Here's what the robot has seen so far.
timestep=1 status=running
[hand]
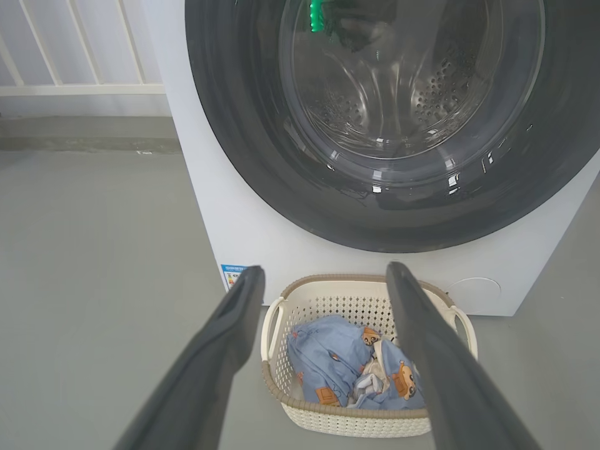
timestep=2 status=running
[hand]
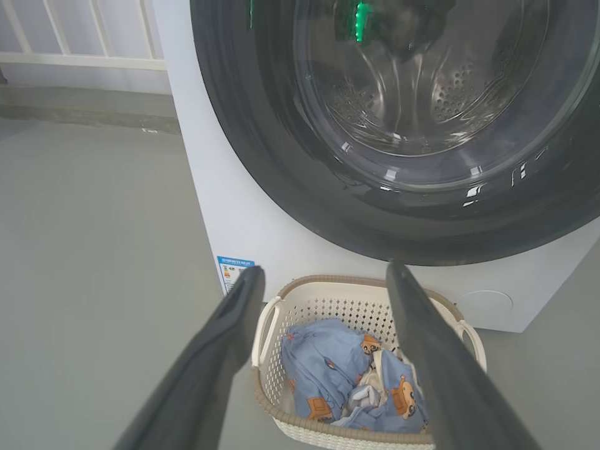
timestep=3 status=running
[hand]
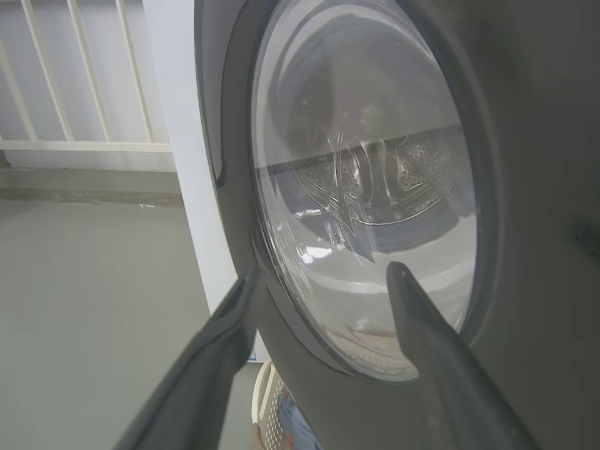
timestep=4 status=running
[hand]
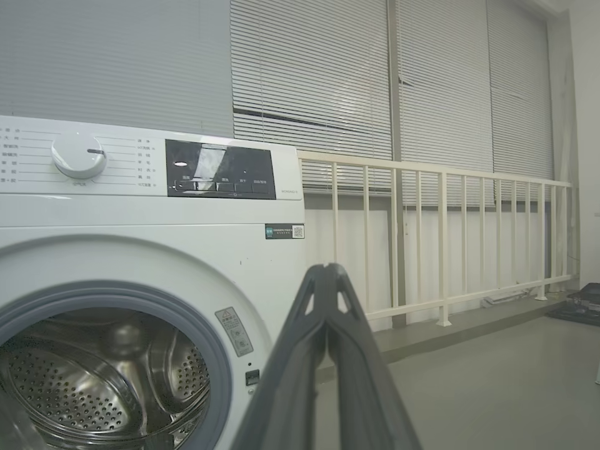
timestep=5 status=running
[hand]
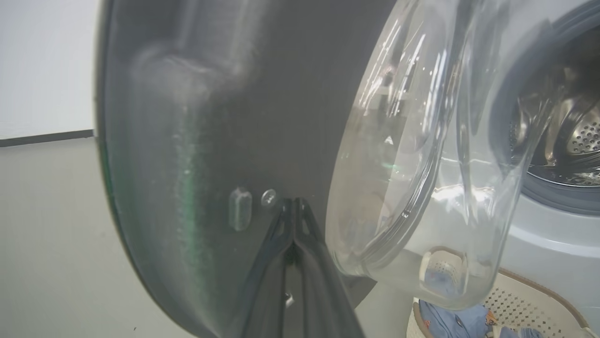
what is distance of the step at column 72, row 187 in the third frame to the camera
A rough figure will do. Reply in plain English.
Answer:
Depth: 135 cm.
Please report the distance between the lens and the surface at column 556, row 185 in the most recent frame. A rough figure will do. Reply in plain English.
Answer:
The camera is 37 cm from the surface at column 556, row 185 in the most recent frame.
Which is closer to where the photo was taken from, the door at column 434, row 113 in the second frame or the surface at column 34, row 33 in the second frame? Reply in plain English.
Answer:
The nearer one is the door at column 434, row 113 in the second frame.
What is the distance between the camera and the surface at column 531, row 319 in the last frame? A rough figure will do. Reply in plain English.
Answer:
About 43 cm from the camera.
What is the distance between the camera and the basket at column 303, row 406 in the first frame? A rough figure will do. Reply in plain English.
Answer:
37 cm from the camera.
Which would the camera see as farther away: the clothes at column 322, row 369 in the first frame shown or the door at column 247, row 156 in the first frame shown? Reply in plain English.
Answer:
The clothes, by depth.
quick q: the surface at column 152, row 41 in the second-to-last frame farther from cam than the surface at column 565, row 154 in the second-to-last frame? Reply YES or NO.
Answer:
NO
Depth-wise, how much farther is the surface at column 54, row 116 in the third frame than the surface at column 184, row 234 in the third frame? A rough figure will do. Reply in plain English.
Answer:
Depth difference is 22 cm.
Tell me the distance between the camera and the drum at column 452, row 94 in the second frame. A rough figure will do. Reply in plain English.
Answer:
Roughly 36 cm from the viewpoint.
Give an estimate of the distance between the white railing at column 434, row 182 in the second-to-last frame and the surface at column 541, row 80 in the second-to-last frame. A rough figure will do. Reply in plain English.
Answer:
Approximately 152 cm.
